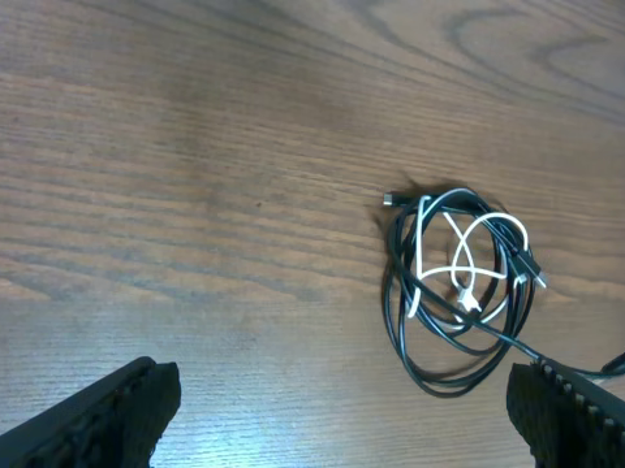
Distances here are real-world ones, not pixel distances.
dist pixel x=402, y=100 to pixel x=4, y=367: 13.5 inches
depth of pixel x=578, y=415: 2.7 inches
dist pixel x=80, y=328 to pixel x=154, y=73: 7.1 inches
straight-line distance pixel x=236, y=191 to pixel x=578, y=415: 10.8 inches
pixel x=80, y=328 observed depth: 11.2 inches
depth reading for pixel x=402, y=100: 14.2 inches
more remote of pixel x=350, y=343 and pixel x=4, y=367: Pixel x=350, y=343
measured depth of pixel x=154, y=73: 12.0 inches
